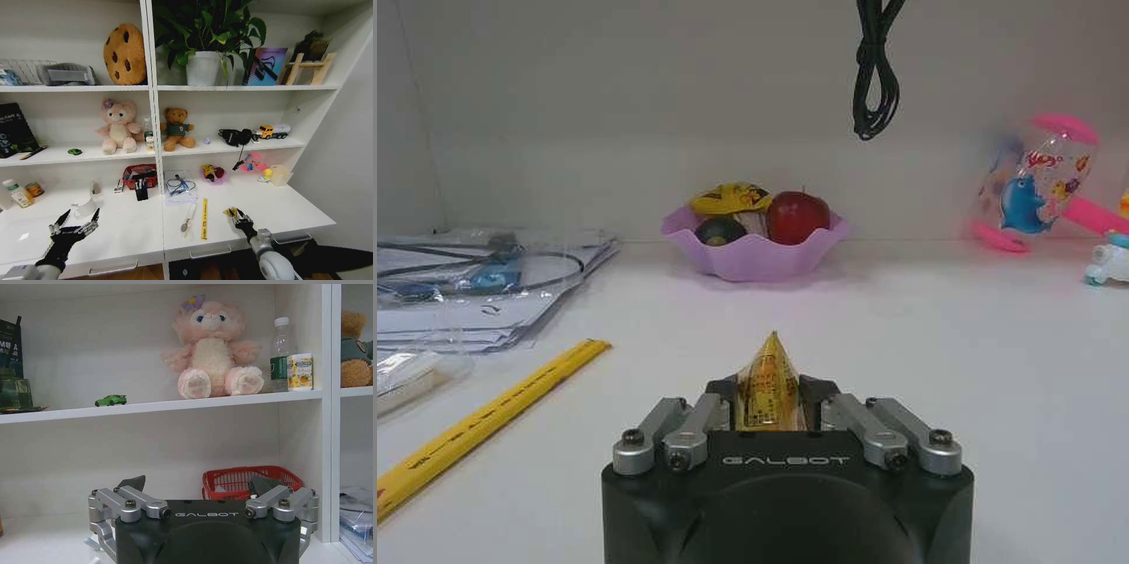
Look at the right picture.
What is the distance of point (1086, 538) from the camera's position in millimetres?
194

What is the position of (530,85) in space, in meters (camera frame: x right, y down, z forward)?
(-0.273, -0.253, 0.576)

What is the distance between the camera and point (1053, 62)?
0.590m

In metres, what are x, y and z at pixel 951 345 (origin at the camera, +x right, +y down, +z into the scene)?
(0.160, 0.047, 0.359)

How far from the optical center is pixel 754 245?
452 millimetres

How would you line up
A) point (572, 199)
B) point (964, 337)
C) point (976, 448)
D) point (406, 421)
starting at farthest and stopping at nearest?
point (572, 199)
point (964, 337)
point (406, 421)
point (976, 448)

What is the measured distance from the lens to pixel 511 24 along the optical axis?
1.809 ft

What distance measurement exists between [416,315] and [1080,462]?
47.5 cm

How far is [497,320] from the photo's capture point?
0.373 m

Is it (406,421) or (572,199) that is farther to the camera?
(572,199)

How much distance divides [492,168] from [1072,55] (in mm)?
771

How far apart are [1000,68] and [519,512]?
0.694 m

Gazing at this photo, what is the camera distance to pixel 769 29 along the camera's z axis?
565 mm

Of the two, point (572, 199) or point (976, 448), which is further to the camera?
point (572, 199)

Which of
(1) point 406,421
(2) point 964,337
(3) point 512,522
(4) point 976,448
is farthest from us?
(2) point 964,337

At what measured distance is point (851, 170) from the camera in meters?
0.631

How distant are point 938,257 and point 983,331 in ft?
0.734

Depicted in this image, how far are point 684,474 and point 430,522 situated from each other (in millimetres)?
160

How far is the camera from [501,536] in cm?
19.7

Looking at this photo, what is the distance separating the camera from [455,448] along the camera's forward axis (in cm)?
23.7

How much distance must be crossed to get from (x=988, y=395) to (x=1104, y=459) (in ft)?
0.220

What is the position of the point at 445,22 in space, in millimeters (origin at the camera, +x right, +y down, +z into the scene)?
(-361, -317, 548)

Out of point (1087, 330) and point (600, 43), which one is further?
point (600, 43)
